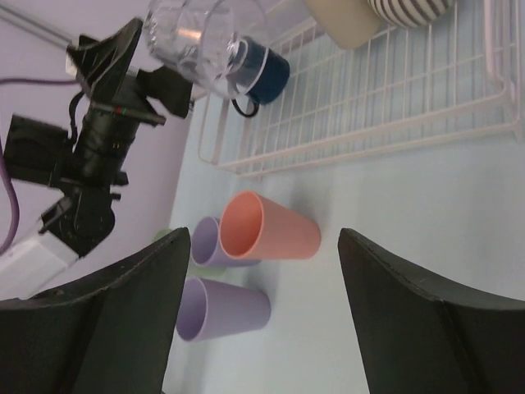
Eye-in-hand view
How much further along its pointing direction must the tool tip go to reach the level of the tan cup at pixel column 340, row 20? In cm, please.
35 centimetres
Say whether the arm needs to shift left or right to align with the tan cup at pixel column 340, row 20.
right
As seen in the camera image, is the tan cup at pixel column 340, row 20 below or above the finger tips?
above
